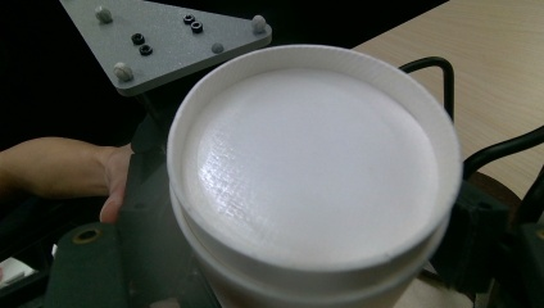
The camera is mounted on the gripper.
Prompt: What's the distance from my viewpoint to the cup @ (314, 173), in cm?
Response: It's 6.7 cm away.

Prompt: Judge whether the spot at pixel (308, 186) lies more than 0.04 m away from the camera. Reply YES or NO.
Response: YES

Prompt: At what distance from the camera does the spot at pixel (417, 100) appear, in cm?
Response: Estimated at 7.6 cm.

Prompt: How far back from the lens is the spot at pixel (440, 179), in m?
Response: 0.066 m.

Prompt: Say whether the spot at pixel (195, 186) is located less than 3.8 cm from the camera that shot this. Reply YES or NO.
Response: NO

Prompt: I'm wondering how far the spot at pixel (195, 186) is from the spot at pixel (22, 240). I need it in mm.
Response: Close to 438 mm.

